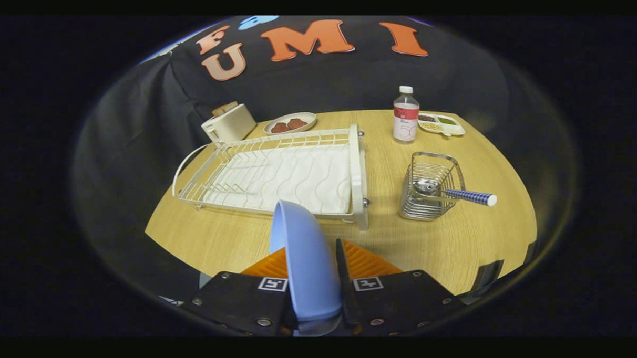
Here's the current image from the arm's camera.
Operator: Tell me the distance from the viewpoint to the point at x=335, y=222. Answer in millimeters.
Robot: Roughly 293 mm
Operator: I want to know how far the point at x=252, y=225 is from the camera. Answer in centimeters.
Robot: Roughly 33.1 cm
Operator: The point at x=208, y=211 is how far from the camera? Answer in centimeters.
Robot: Roughly 39.6 cm
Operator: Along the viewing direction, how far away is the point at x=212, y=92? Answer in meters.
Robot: Roughly 0.685 m
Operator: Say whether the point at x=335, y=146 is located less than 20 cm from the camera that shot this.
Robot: No
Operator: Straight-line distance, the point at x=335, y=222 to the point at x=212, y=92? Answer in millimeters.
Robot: Roughly 955 mm
